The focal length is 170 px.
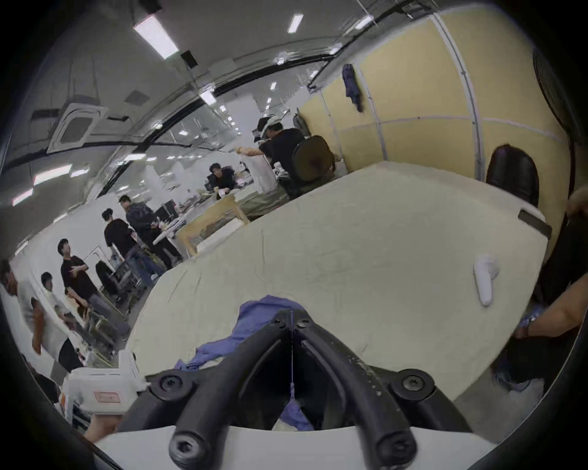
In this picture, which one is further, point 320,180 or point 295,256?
point 320,180

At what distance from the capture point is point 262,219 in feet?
3.633

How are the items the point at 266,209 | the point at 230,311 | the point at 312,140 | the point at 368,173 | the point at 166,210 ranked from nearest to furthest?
the point at 230,311, the point at 368,173, the point at 312,140, the point at 266,209, the point at 166,210

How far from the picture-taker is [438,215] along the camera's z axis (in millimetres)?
444

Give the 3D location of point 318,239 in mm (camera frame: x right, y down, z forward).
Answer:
(92, 13, 654)

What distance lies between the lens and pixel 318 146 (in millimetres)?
1428

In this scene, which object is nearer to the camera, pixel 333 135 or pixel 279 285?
pixel 279 285

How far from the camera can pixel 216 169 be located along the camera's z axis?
117.64 inches

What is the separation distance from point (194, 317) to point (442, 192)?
1.114 meters

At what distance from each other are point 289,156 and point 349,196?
90.4cm

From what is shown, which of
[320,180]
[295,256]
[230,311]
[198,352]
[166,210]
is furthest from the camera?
[166,210]

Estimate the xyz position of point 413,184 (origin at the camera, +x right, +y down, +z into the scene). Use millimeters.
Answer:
(555, -238, 663)

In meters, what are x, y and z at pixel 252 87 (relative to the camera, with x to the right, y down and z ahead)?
(-1.700, -6.068, 5.255)

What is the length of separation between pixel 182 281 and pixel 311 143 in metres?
1.460

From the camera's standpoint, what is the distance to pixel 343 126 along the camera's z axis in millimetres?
1889

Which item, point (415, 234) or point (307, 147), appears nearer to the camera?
point (415, 234)

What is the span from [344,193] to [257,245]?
0.536 meters

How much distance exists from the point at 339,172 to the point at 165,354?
2472mm

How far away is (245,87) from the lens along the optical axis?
4.889 m

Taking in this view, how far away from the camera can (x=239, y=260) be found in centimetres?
78.0

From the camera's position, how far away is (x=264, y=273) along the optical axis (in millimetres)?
620

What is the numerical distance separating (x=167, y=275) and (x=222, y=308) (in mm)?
904

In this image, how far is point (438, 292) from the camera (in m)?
0.282
